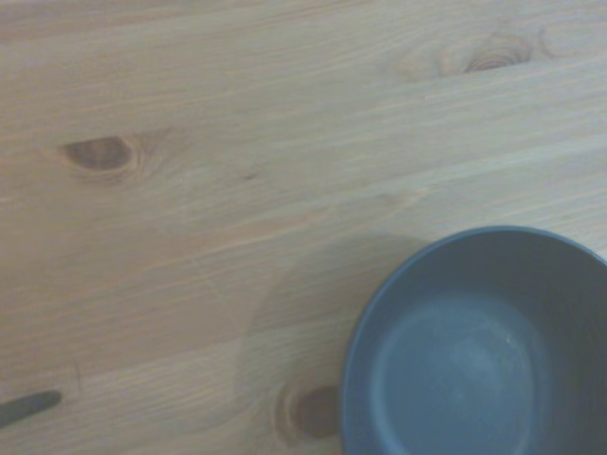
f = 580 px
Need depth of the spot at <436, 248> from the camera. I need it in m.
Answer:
0.212 meters.
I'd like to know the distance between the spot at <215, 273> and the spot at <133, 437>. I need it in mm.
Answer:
72 millimeters.
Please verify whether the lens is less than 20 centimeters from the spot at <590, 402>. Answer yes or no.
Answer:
No.
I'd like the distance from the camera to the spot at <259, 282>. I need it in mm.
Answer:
248 millimeters.
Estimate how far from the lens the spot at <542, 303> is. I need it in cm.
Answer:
24.7 centimeters.
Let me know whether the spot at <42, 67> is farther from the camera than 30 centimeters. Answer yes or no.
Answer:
No.
